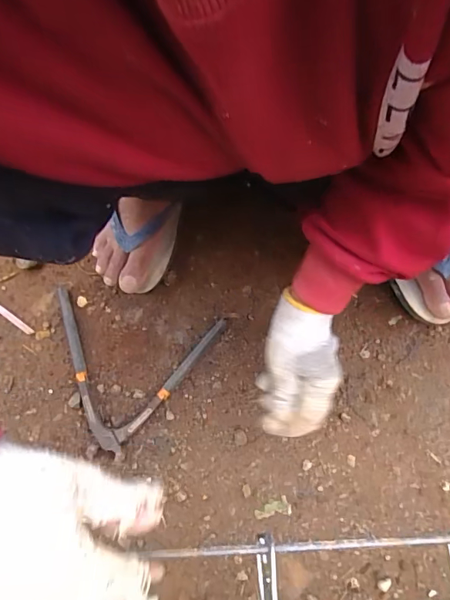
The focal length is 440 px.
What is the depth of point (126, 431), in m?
0.52
